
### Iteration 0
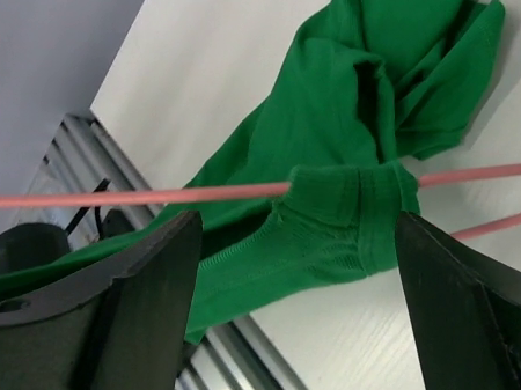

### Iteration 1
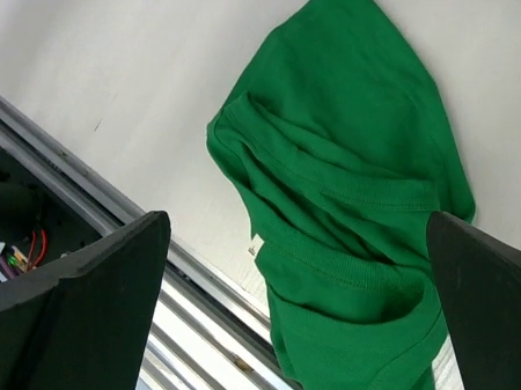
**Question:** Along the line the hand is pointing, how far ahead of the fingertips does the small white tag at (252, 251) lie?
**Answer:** 4in


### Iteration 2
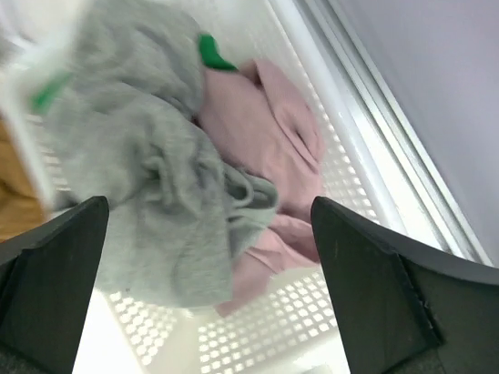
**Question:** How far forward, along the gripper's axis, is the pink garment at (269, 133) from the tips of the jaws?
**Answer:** 6in

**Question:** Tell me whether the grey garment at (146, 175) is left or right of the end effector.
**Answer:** left

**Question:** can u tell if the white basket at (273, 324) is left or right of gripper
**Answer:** right

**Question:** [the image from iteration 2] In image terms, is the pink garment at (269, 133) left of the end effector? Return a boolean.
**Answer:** false

